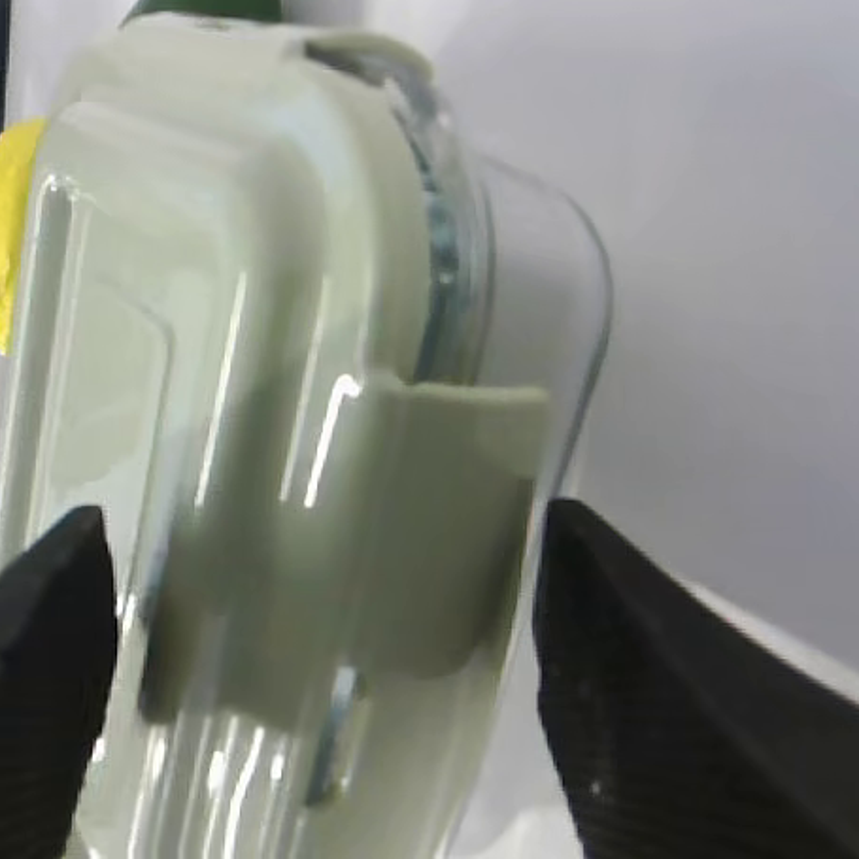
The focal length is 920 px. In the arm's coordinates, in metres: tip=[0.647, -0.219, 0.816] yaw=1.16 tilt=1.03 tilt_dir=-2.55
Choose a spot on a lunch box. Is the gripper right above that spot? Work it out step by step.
Lunch box: at (286, 482)
Going straight down, the gripper lands at: (318, 566)
Error right in the picture ≈ 0.010 m (as if seen from straight overhead; perspective puts the point's pixel left of the landing spot)
Error up in the picture ≈ 0.012 m
Picture right, in the arm's axes = (cos(yaw), sin(yaw)) = (cos(1.16), sin(1.16)) = (0.399, 0.917)
Picture up, in the arm's axes = (-sin(yaw), cos(yaw)) = (-0.917, 0.399)
Move = error right × picture right + error up × picture up = 0.010 × (0.399, 0.917) + 0.012 × (-0.917, 0.399) = (-0.007, 0.014) m
Target = tip + move = (0.647, -0.219) + (-0.007, 0.014) = (0.640, -0.205) m
Length of the move = √((-0.007)² + 0.014²) = 0.016 m
Lined up (within 0.02 m)? 0.016 < 0.02, so yes
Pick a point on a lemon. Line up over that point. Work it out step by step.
Lemon: at (2, 236)
Going straight down, the gripper lands at: (318, 566)
Error right in the picture ≈ -0.135 m
Error up in the picture ≈ 0.065 m
Picture right, in the arm's axes = (cos(yaw), sin(yaw)) = (cos(1.16), sin(1.16)) = (0.399, 0.917)
Picture up, in the arm's axes = (-sin(yaw), cos(yaw)) = (-0.917, 0.399)
Move = error right × picture right + error up × picture up = -0.135 × (0.399, 0.917) + 0.065 × (-0.917, 0.399) = (-0.113, -0.098) m
Target = tip + move = (0.647, -0.219) + (-0.113, -0.098) = (0.534, -0.317) m
Length of the move = √((-0.113)² + (-0.098)²) = 0.150 m
Lined up before moving (within 0.02 m)? 0.150 ≥ 0.02, so no
